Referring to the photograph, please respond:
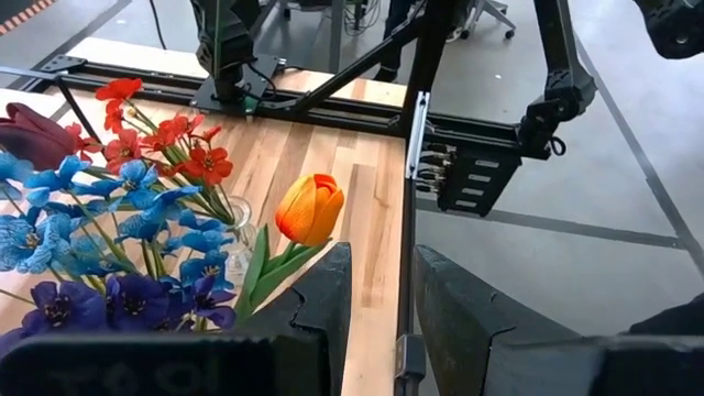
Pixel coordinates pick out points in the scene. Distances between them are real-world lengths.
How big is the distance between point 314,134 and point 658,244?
2.031 m

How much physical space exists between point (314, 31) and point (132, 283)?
2.605 meters

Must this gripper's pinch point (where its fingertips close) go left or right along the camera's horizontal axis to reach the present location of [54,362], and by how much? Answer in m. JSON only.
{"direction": "left", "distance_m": 0.040}

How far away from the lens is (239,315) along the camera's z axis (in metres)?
0.239

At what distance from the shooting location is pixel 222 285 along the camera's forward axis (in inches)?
8.60

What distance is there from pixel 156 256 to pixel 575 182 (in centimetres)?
233.0

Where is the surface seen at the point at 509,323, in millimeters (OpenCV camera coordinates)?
(27, 22, 62)

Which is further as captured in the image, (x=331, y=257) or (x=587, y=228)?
(x=587, y=228)

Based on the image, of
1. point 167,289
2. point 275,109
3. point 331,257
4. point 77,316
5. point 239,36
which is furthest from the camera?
point 275,109

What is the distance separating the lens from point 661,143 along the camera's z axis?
2.399 meters

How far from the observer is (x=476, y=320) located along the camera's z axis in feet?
0.209

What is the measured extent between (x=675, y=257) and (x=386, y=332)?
205.4 cm

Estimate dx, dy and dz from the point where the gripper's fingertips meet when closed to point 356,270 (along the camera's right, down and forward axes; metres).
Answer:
(-0.006, 0.082, 0.415)

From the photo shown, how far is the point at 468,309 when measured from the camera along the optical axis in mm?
67

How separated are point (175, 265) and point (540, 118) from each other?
0.654 meters

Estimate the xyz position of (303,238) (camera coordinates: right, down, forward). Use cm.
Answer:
(-2.9, 2.1, 20.2)

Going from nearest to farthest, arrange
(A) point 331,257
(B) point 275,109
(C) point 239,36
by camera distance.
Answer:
(A) point 331,257, (C) point 239,36, (B) point 275,109

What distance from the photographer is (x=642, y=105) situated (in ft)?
8.827

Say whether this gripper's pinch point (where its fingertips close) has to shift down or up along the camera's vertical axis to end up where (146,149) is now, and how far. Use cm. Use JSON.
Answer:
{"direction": "up", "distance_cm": 6.0}

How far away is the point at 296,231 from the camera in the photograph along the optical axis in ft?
0.655

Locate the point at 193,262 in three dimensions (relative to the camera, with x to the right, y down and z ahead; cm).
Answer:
(-9.9, 3.8, 21.8)

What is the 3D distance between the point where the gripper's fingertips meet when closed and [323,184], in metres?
0.097

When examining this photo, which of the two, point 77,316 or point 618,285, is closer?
point 77,316

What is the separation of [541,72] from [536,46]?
16.92 inches

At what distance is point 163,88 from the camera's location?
0.725m

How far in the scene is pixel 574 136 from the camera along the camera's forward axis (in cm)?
235.2

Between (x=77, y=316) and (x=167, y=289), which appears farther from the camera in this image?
(x=167, y=289)
